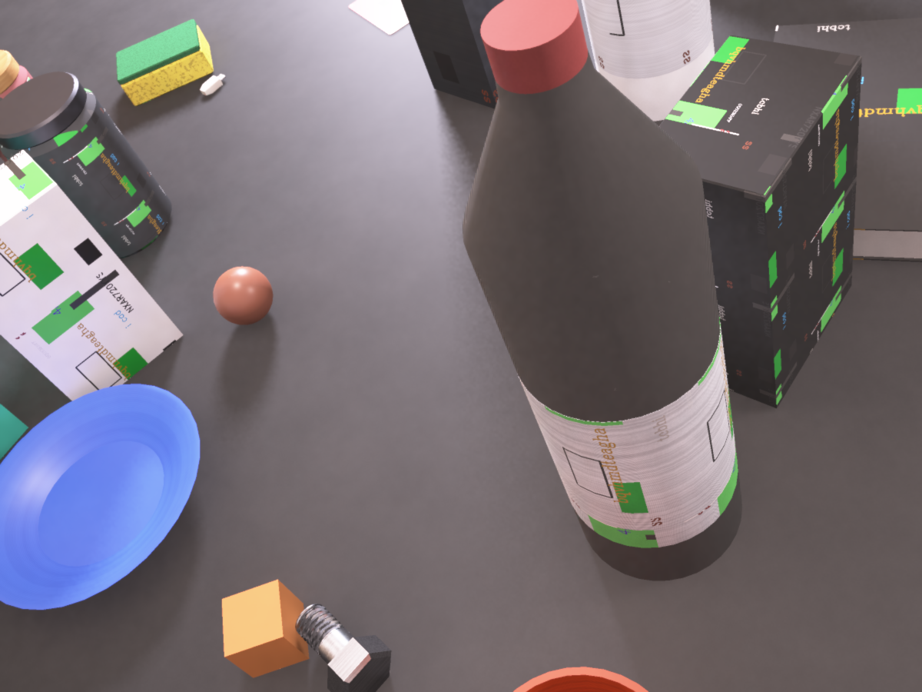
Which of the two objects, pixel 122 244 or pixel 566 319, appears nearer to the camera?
pixel 566 319

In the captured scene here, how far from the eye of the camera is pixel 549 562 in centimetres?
51.1

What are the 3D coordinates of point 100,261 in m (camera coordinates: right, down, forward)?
(-0.246, -0.057, 0.636)

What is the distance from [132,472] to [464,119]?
38.0cm

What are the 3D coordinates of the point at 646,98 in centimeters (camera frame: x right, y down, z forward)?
(13.7, -18.2, 68.7)

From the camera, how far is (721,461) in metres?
0.427

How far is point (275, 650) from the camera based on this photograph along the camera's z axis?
0.502 meters

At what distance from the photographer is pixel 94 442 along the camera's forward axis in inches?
25.97

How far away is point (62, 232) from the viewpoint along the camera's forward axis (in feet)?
1.997

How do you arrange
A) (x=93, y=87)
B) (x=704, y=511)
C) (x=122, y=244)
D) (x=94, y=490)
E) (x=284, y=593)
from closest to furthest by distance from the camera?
(x=704, y=511) < (x=284, y=593) < (x=94, y=490) < (x=122, y=244) < (x=93, y=87)

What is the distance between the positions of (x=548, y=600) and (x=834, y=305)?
0.240m

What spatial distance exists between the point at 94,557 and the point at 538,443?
0.971 feet

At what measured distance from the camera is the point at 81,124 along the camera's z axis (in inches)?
27.72

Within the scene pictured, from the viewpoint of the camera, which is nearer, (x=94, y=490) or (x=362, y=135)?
(x=94, y=490)

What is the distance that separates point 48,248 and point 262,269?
6.56 inches

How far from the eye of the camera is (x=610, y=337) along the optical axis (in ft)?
1.078

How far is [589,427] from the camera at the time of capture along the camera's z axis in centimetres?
37.7

